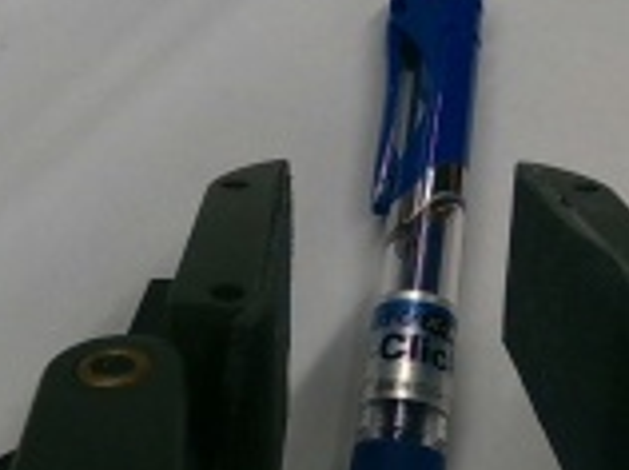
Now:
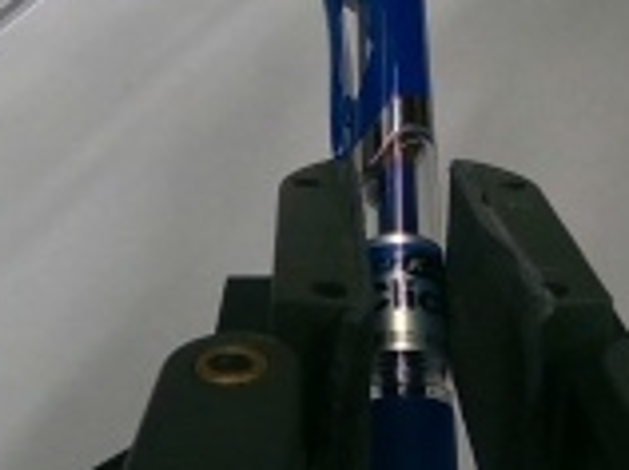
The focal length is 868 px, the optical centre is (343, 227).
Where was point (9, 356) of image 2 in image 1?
[19, 316]
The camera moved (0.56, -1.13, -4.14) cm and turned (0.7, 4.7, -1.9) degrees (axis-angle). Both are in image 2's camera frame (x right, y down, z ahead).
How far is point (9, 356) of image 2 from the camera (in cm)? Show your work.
In image 1: (19, 316)
Lens distortion: small
Without the rotation = (19, 316) rotated by (-0.7, -4.7, 1.9) degrees = (-68, 318)
Disparity in x = -68 - 9 = -77 px
Pixels from centre = -68 - 343 = -411 px
Depth = (focal length · move right - pixels from centre · move ahead) / disparity = (868 · 0.56 - (-411) · (-4.14)) / (-77) = (486.08 - 1701.54) / (-77) = -1215.46 / (-77) = 15.8 cm
